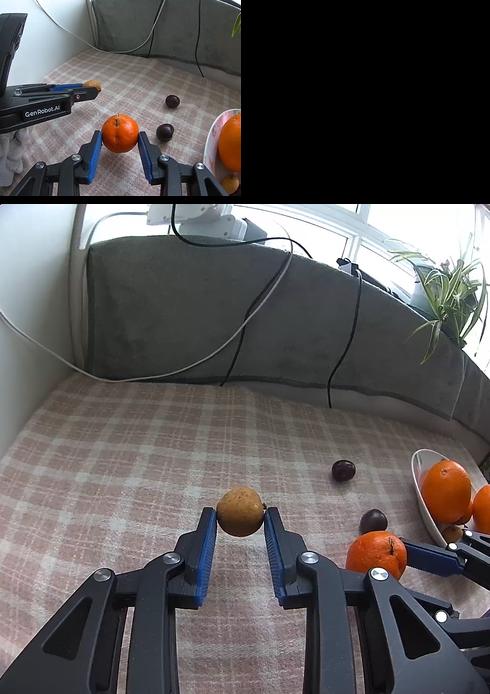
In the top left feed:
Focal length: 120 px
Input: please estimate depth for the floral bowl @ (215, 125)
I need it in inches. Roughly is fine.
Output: 5 in.
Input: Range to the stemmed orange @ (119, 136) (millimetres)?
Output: 110 mm.
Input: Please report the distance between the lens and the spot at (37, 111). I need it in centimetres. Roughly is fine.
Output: 8 cm.
